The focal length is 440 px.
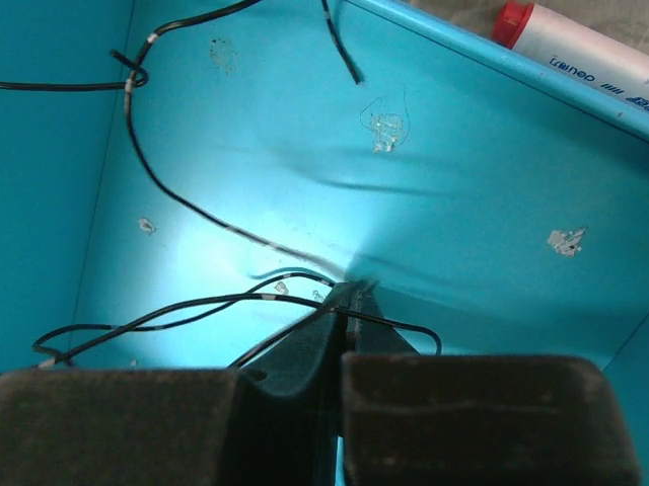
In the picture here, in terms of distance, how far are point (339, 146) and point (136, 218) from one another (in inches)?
3.16

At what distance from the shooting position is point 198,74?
141 mm

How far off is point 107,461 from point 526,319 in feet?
0.439

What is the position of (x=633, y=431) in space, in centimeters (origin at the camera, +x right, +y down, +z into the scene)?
(8.2, 5.0, 10.8)

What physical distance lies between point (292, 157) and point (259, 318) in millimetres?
62

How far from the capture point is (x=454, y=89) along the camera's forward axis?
0.122m

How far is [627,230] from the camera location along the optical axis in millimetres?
120

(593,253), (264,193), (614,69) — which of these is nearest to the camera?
(614,69)

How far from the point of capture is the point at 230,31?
0.440 feet

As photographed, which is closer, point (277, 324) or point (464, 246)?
point (464, 246)

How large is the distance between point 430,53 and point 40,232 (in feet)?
0.430

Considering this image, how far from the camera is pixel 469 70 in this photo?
119 millimetres

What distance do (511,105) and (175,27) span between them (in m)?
0.103

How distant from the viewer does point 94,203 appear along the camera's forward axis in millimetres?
166

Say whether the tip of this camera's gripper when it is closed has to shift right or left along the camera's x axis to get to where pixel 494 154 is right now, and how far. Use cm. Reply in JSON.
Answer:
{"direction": "right", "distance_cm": 4.0}

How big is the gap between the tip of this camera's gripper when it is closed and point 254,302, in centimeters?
3.9

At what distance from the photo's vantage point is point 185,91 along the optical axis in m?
0.144

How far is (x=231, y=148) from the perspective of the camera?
0.147m

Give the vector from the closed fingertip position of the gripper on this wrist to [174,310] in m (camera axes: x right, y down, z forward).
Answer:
(-0.067, 0.008, 0.026)

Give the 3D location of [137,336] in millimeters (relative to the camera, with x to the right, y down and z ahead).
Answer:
(-74, 38, 185)

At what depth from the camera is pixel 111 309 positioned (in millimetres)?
183

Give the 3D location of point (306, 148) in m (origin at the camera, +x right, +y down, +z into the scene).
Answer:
(-0.005, -0.030, 0.140)

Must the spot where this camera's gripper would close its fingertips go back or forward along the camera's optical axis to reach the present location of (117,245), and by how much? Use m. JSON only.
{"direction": "forward", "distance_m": 0.022}

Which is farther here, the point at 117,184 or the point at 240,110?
the point at 117,184

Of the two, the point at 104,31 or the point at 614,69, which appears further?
the point at 104,31

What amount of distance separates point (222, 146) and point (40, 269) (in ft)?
0.241

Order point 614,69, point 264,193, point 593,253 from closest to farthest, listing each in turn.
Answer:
point 614,69, point 593,253, point 264,193
